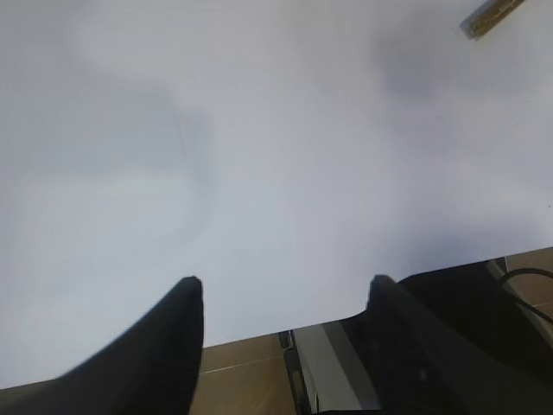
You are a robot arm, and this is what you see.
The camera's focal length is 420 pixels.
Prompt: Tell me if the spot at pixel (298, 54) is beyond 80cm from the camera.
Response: No.

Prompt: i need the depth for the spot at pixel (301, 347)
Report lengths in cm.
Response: 87.5cm.

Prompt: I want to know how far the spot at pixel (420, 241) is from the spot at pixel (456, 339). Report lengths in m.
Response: 0.267m.

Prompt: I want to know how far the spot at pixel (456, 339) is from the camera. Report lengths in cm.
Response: 8.5cm.

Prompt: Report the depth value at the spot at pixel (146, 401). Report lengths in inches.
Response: 2.9in.

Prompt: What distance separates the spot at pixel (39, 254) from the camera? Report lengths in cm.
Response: 32.4cm.

